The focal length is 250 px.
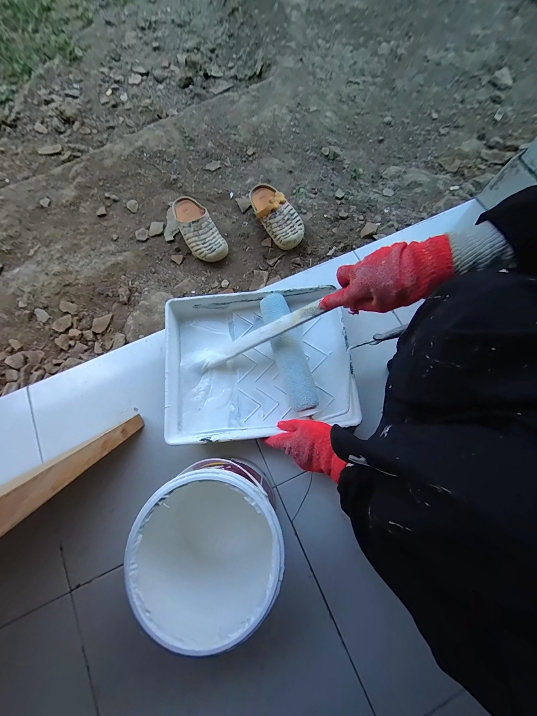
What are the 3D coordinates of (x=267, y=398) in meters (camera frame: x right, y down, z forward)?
(-0.001, 0.080, 0.504)

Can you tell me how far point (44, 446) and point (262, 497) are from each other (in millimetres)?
510

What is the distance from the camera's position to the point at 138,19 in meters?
1.173

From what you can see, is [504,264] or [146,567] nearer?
[504,264]

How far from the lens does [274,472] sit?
499mm

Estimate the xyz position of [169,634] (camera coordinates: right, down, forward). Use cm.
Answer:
(-10.7, 30.1, 27.6)

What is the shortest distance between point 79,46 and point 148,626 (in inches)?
77.93

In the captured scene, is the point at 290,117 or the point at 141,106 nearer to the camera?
the point at 290,117

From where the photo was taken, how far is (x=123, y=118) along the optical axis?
1.003 m

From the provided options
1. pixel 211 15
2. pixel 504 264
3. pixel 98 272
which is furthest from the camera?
pixel 211 15

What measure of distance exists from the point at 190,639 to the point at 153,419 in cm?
34.5

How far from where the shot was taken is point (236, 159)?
862 millimetres

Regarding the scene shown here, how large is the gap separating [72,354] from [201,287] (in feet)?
1.317

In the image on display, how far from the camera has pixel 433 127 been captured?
893 millimetres

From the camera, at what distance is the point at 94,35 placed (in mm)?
1141

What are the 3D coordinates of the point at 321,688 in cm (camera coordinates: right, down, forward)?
(8.7, 54.6, 42.1)

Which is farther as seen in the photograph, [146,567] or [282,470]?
[282,470]

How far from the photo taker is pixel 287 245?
730 mm

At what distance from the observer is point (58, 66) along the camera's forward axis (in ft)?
3.521

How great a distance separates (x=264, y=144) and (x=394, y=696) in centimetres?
136.3

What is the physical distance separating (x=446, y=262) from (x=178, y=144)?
3.191 feet

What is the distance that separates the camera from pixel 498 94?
3.020 ft

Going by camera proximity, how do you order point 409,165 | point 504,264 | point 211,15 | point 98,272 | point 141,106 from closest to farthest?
point 504,264
point 98,272
point 409,165
point 141,106
point 211,15
